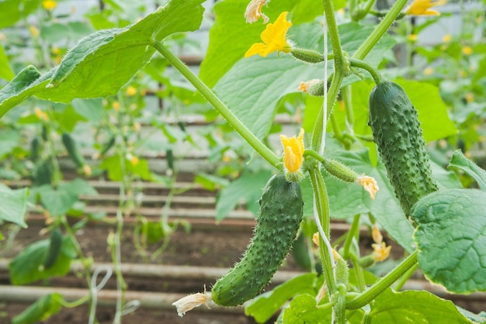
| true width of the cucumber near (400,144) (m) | 0.033 |
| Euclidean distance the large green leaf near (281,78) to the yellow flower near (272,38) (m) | 0.207 |
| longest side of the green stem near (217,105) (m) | 0.134 |
